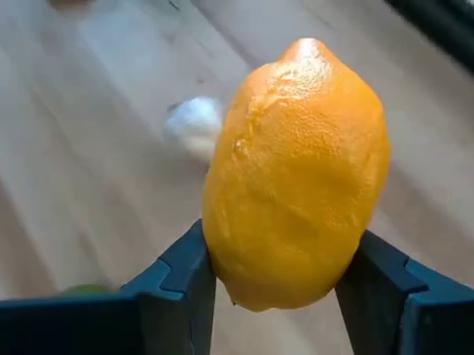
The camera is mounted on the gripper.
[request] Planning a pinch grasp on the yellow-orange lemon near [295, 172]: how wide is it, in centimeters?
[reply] Approximately 4.2cm
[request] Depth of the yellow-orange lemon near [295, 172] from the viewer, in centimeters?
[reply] Approximately 7.3cm
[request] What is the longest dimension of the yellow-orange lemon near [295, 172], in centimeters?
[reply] Approximately 7.1cm
